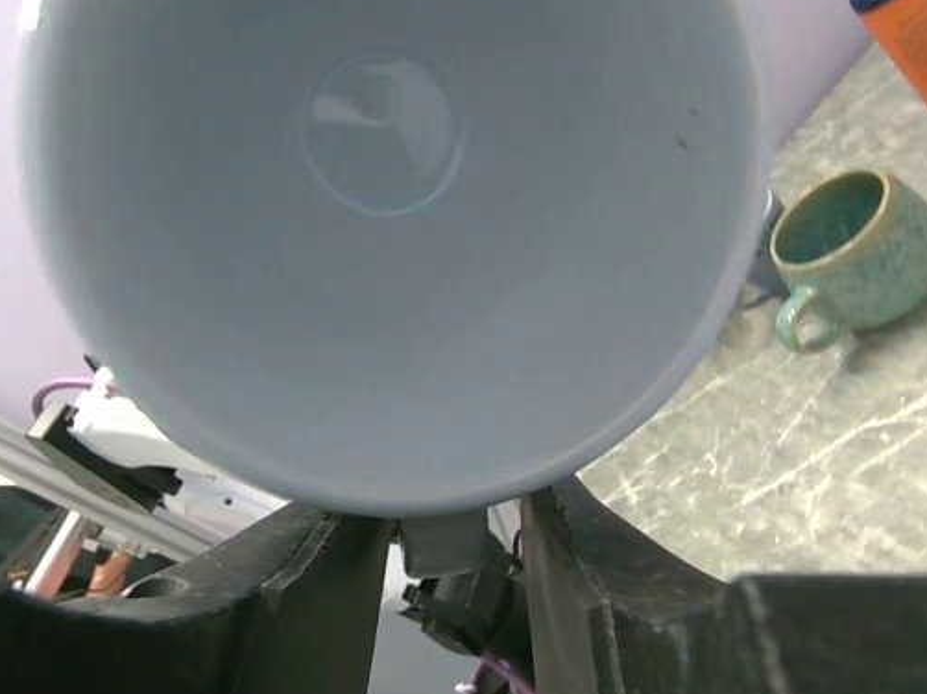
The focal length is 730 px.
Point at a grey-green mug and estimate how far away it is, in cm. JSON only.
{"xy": [861, 248], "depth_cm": 48.1}
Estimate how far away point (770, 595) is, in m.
0.033
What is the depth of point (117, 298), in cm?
9.0
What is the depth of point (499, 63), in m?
0.104
